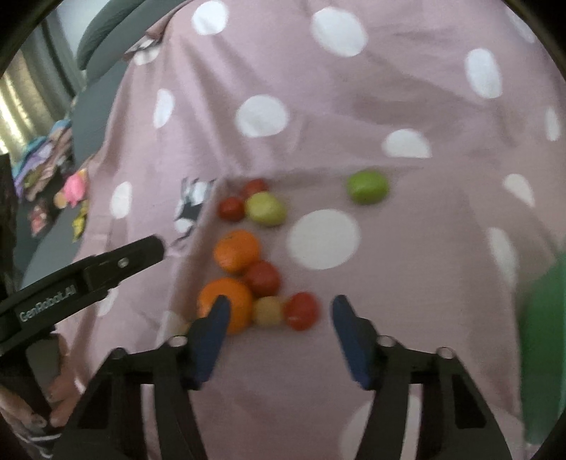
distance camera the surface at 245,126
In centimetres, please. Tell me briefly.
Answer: The camera is 25.1 centimeters from the surface at 245,126.
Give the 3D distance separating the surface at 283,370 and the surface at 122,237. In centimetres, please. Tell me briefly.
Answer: Close to 32.4 centimeters.
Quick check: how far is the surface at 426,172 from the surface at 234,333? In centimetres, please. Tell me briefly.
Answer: Best guess: 25.2 centimeters.
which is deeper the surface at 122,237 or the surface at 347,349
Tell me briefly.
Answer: It would be the surface at 122,237.
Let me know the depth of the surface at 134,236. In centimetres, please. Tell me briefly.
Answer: Looks like 28.5 centimeters.
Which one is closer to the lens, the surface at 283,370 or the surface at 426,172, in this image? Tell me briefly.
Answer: The nearer one is the surface at 283,370.
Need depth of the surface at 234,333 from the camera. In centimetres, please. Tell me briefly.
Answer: About 16.9 centimeters from the camera.
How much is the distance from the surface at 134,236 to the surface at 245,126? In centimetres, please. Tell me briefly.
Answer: The distance is about 23.3 centimeters.
